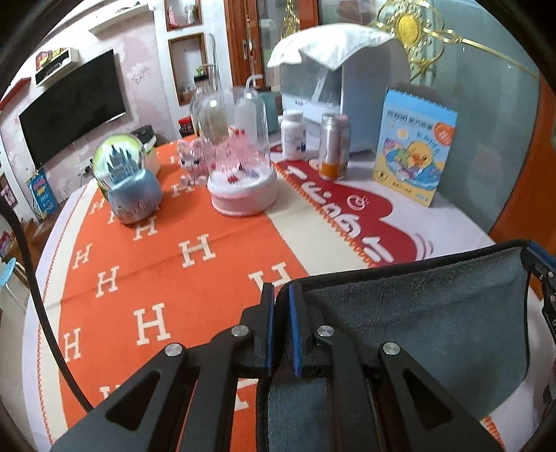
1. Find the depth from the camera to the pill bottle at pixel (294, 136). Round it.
Roughly 39 centimeters.
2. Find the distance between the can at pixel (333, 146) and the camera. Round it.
Looks like 32 centimeters.
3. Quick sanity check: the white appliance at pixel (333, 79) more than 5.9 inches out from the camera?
Yes.
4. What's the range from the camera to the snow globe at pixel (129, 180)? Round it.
It's about 28 centimeters away.
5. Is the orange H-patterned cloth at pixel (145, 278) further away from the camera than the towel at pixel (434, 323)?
Yes.
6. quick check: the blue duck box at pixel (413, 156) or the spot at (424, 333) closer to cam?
The spot at (424, 333) is the nearer one.
